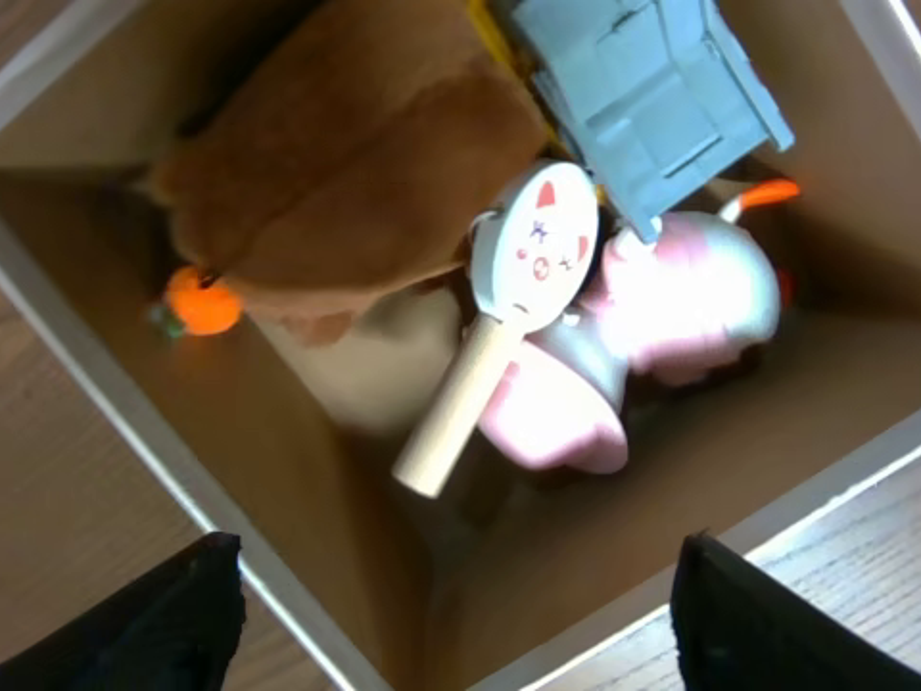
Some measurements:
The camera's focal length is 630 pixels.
Q1. Is the x-value of the white face disc larger than that of the blue-grey toy in the image?
A1. No.

Q2. If I rotate the picture 270 degrees clockwise, is the gripper below or above the blue-grey toy?
A2. Below.

Q3. Reading the picture like a line of English text, which of the white face disc or the brown plush would you reach last?
A3. The white face disc.

